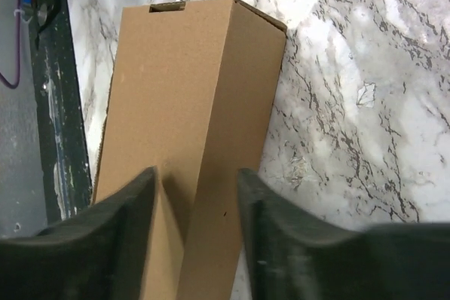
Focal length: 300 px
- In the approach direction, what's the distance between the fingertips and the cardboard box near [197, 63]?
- 34 millimeters
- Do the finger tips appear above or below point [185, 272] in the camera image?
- above
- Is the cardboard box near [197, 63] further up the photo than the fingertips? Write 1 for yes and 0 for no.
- 1
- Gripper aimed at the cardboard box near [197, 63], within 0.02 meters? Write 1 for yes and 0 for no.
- 0
